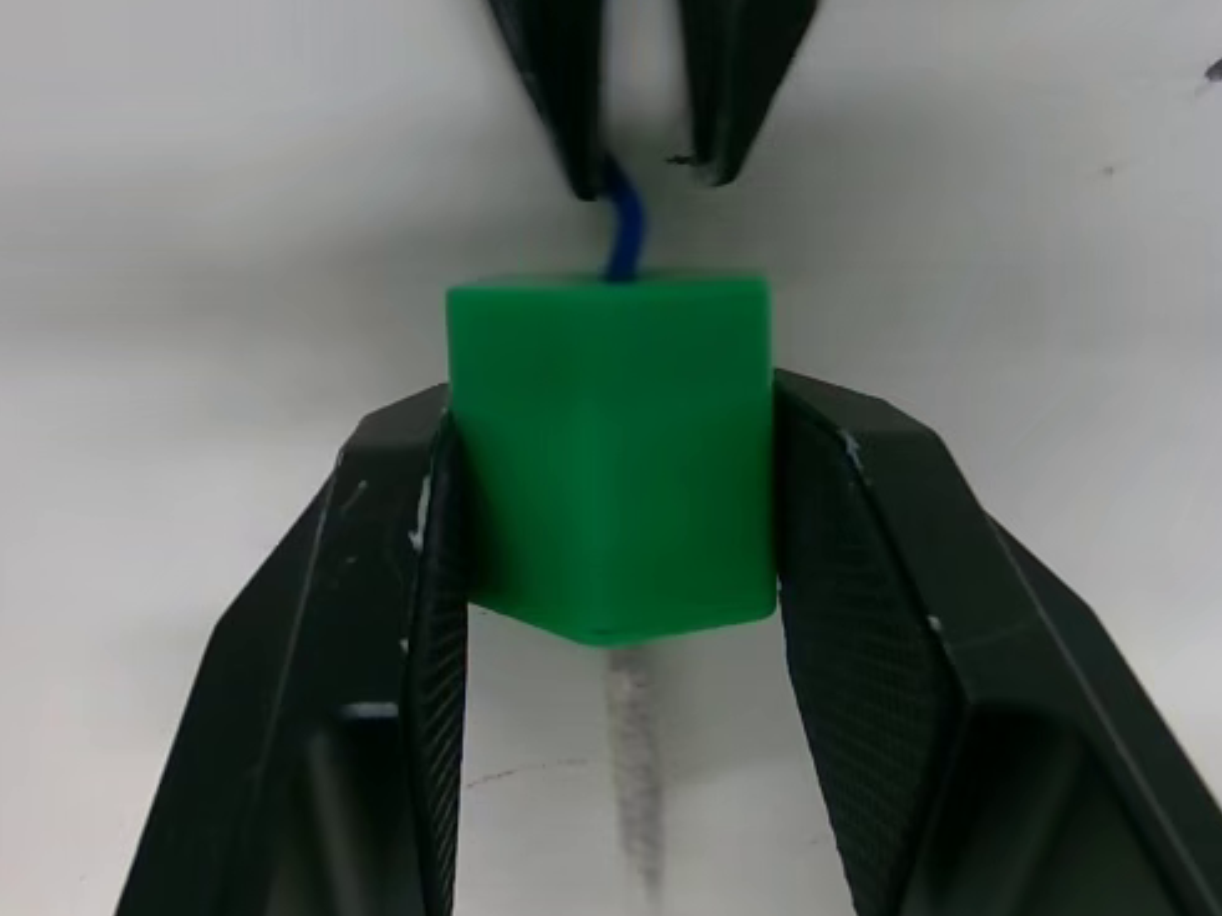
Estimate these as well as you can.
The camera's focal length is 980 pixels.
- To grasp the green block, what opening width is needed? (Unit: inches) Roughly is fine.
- 1 inch
